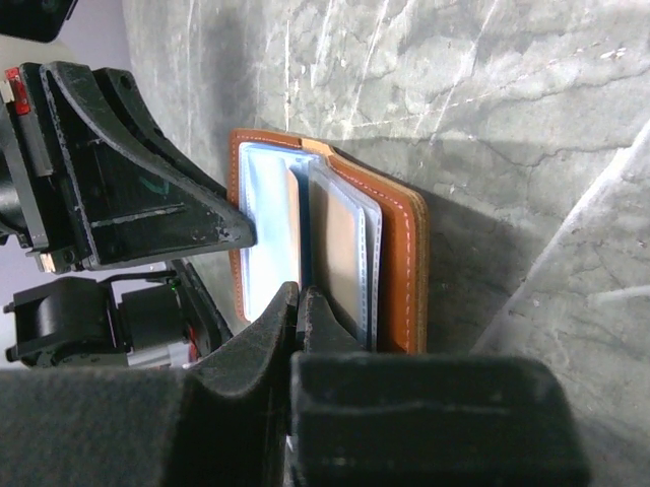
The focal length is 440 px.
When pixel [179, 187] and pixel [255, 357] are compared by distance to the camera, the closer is pixel [255, 357].
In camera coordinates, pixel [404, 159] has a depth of 12 centimetres.
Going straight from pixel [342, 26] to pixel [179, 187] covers 11 centimetres.
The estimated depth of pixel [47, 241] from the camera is 21 centimetres.
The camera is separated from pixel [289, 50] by 17 centimetres.
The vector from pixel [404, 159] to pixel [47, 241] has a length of 18 centimetres.
